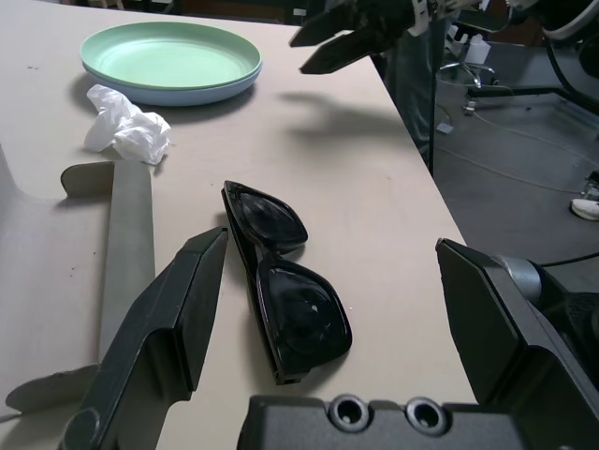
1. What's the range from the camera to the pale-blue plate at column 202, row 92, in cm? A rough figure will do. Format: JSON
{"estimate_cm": 37}
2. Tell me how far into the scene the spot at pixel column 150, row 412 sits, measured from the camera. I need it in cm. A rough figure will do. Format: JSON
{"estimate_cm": 8}
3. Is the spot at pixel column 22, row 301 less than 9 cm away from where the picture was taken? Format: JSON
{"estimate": false}
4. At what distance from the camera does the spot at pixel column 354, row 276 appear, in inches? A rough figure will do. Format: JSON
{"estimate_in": 9}
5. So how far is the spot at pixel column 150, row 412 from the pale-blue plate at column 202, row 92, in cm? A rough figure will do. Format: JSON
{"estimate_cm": 34}
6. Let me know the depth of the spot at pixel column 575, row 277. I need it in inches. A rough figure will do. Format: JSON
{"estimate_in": 54}
